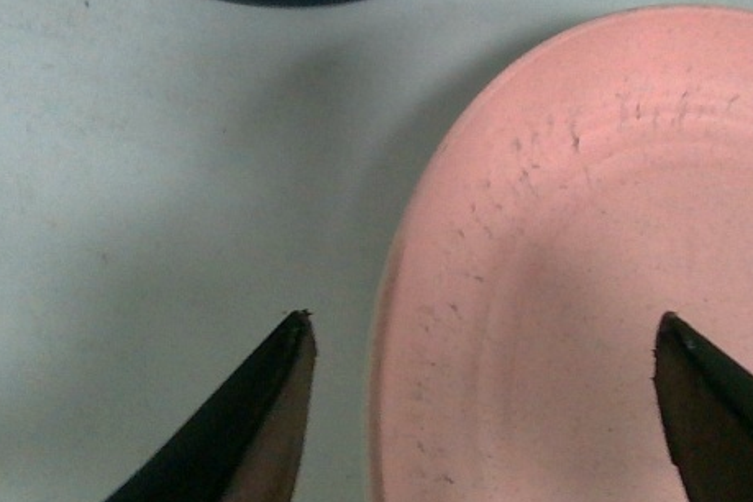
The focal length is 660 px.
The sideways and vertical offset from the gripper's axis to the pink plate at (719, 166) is 8.5 centimeters to the right and 2.6 centimeters down.
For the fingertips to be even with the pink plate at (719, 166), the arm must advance 9.7 centimeters.
